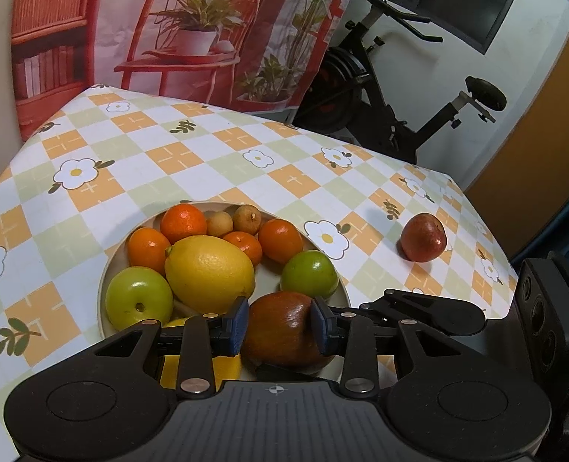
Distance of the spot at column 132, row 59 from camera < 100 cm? Yes.
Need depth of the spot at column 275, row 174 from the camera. 35.9 cm.
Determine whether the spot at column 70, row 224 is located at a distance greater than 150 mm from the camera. Yes.
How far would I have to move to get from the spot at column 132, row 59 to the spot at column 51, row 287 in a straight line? 66.3 cm.
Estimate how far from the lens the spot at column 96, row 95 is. 35.7 cm.
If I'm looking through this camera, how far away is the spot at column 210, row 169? 31.9 cm.
